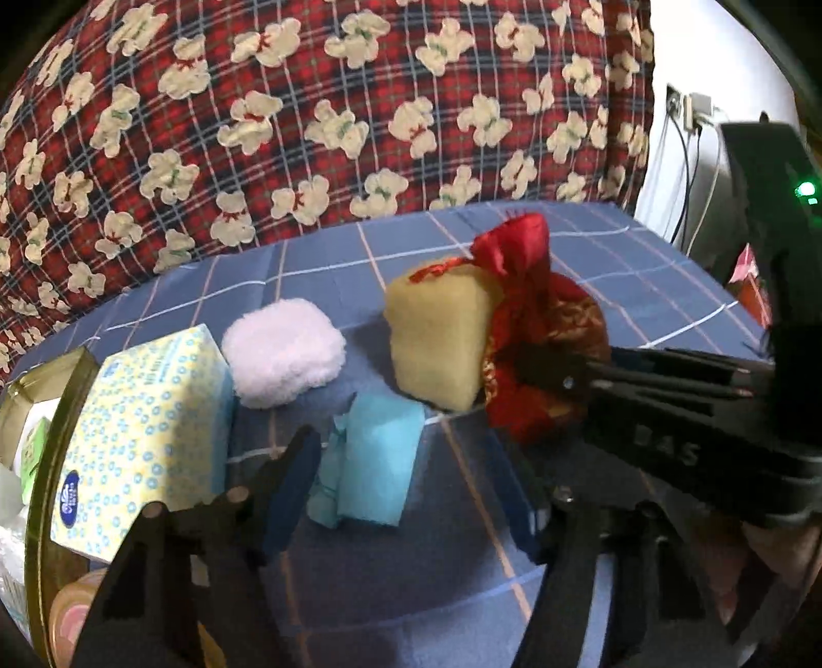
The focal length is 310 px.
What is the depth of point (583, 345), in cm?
12.0
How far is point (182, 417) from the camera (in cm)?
11.0
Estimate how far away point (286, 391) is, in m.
0.16
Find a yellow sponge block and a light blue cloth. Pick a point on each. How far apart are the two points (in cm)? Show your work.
Yellow sponge block: at (437, 318), depth ≈ 14.2 cm
Light blue cloth: at (366, 467), depth ≈ 12.8 cm
Gap across the image ≈ 7.2 cm
Depth gap = 14.2 - 12.8 = 1.4 cm
Total distance = sqrt(gap across the image^2 + depth gap^2) = sqrt(7.2^2 + 1.4^2) = 7.3 cm
